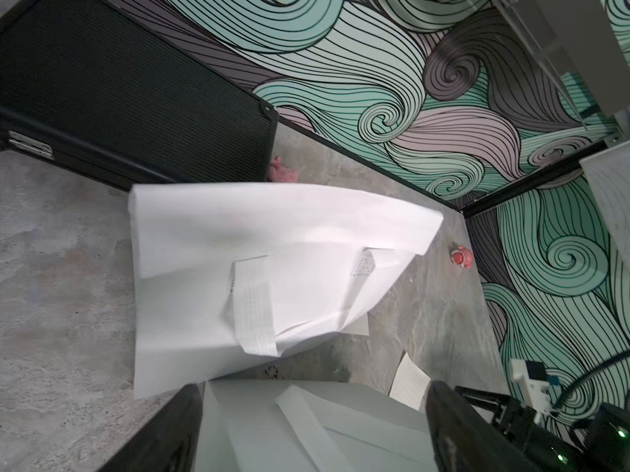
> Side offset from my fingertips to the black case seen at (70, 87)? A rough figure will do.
Left: 10 inches.
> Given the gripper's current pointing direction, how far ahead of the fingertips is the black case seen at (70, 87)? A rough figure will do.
10 inches.
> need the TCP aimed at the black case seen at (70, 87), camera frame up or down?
Up.
